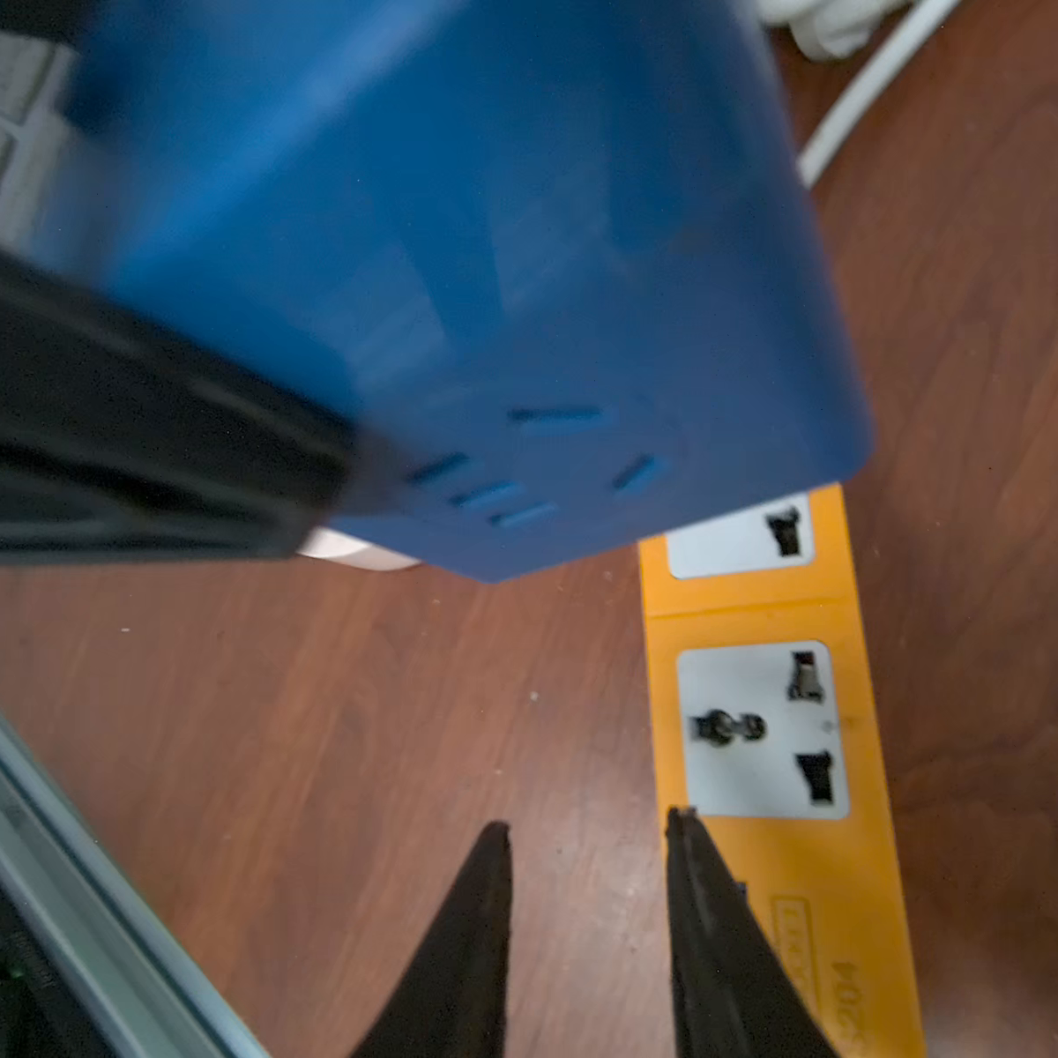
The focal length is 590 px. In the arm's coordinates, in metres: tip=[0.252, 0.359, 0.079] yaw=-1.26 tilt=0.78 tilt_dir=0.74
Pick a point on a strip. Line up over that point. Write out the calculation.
Strip: at (771, 731)
Where the gripper would land: (669, 811)
Offset right in the image ~ 0.022 m
Offset up in the image ~ 0.016 m
Image right, in the arm's axes = (cos(yaw), sin(yaw)) = (cos(-1.26), sin(-1.26)) = (0.306, -0.952)
Image up, in the arm's axes = (-sin(yaw), cos(yaw)) = (0.952, 0.306)
Move = offset right * image right + offset up * image up = 0.022 * (0.306, -0.952) + 0.016 * (0.952, 0.306) = (0.022, -0.016) m
New position = tip + move = (0.252, 0.359) + (0.022, -0.016) = (0.274, 0.343) m
Distance to move = sqrt(0.022**2 + (-0.016)**2) = 0.027 m
Lined up before moving (within 0.02 m)? 0.027 >= 0.02, so no
